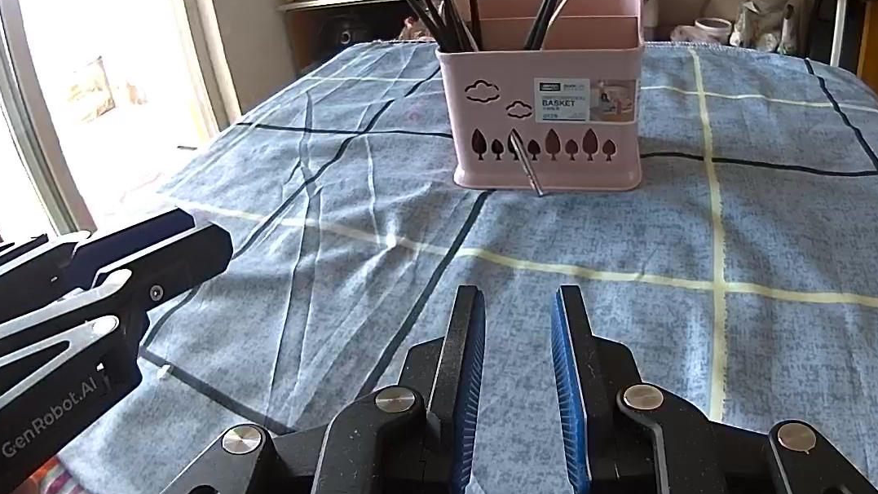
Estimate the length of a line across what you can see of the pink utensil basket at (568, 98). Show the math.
Real size ≈ 13.7 cm
Edges: (444, 85), (637, 85)
Size in the image = 637 - 444 = 193 px
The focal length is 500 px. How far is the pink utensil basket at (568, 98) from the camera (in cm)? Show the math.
Depth = focal length · real size / size in the image = 500 · 13.7 / 193 = 35.5 cm
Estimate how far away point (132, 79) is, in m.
2.894
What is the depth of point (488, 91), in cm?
35.5
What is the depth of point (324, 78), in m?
0.665
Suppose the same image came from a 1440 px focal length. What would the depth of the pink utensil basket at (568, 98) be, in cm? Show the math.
Depth = focal length · real size / size in the image = 1440 · 13.7 / 193 = 102.2 cm
